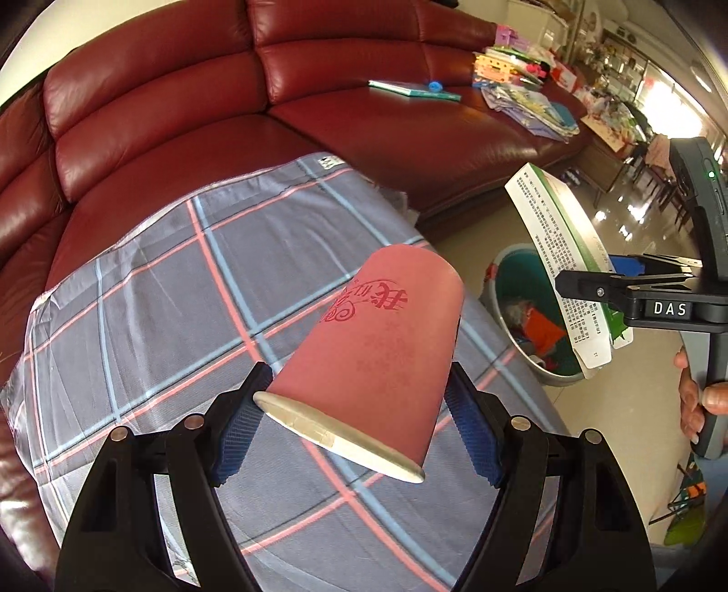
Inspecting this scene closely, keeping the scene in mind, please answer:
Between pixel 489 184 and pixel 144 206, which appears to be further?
pixel 489 184

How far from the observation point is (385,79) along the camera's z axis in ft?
2.698

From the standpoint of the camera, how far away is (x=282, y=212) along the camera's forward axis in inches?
12.57

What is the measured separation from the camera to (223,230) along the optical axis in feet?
0.989

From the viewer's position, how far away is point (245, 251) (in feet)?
0.939

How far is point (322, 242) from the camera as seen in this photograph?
298mm

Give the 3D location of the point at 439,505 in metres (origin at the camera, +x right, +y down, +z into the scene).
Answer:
(0.065, 0.164, 0.169)

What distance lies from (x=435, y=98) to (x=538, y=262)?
70.4cm

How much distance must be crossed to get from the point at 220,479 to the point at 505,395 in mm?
239

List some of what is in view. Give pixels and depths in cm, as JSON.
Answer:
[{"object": "pink paper cup", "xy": [377, 350], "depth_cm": 8.7}, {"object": "teal waste bin", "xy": [509, 268], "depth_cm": 42.1}, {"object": "plaid cloth", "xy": [159, 291], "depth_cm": 25.2}]

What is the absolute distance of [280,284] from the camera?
10.49 inches

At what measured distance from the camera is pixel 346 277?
0.905 ft

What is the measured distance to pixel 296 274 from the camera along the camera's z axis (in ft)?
0.897

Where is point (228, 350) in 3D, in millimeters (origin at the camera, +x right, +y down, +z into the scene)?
(-113, 48, 227)

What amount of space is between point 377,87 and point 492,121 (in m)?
0.411

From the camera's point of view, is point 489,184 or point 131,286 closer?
point 131,286

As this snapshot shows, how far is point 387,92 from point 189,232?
80.4 cm

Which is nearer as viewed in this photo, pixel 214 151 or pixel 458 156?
pixel 214 151
